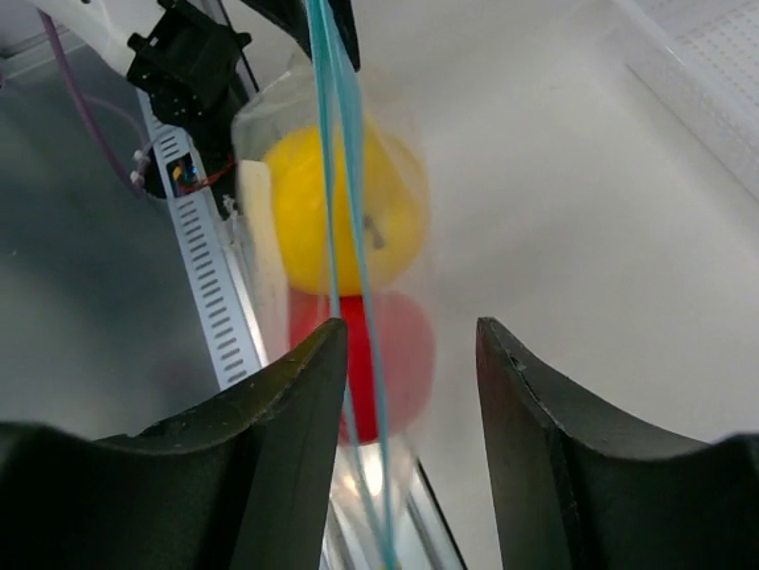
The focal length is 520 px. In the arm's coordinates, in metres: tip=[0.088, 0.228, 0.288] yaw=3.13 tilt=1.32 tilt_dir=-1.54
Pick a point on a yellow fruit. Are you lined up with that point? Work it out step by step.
Yellow fruit: pixel (394, 196)
Going straight down, the gripper lands at: (463, 439)
Error right in the picture ≈ -0.013 m
Error up in the picture ≈ 0.071 m
Picture right, in the arm's axes = (cos(yaw), sin(yaw)) = (cos(3.13), sin(3.13)) = (-1.000, 0.012)
Picture up, in the arm's axes = (-sin(yaw), cos(yaw)) = (-0.012, -1.000)
Move = error right × picture right + error up × picture up = -0.013 × (-1.000, 0.012) + 0.071 × (-0.012, -1.000) = (0.012, -0.071) m
Target = tip + move = (0.088, 0.228) + (0.012, -0.071) = (0.100, 0.157) m
Distance to move = √(0.012² + (-0.071)²) = 0.072 m
Lined up (within 0.02 m)? 0.072 ≥ 0.02, so no
